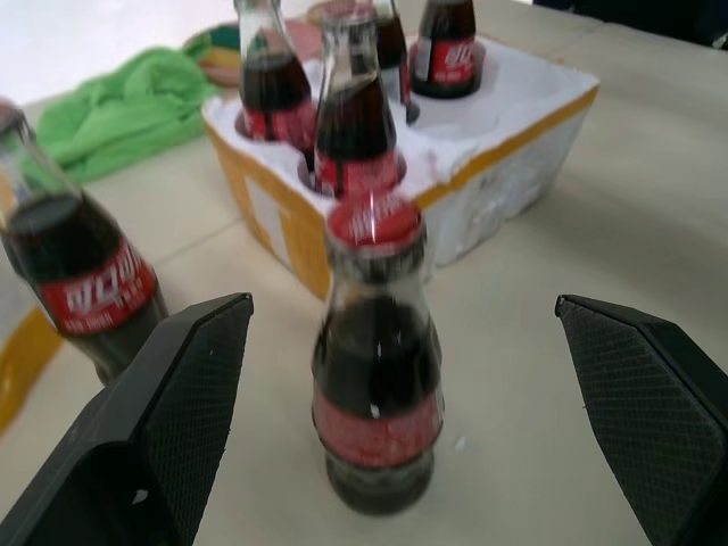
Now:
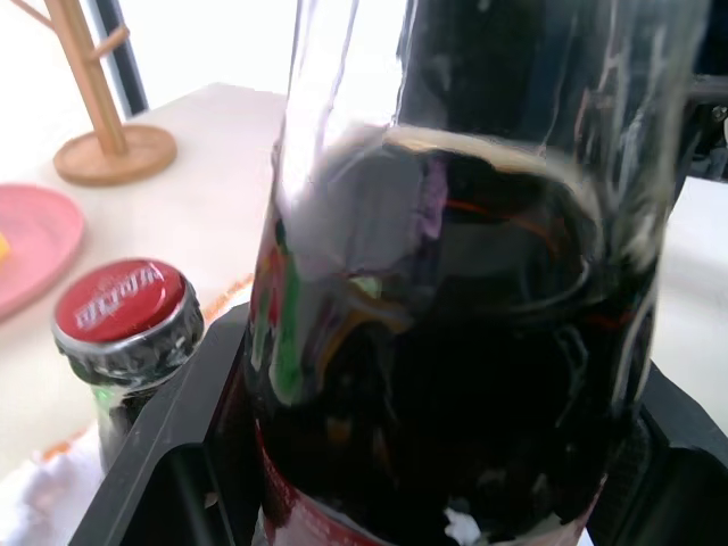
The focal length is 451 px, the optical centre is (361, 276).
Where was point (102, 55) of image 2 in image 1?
out of view
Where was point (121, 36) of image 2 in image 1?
out of view
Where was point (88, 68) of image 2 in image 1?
out of view
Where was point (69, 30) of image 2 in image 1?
out of view
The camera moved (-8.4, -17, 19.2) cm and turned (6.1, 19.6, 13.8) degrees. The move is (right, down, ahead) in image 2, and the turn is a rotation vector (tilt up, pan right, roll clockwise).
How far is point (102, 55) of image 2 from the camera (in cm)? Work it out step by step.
Same point in image 1: out of view, so can't triangulate
Depth by eye ≈ 45.5 cm
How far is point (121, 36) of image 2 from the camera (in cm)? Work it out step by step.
Same point in image 1: out of view, so can't triangulate
Depth by eye ≈ 43.2 cm
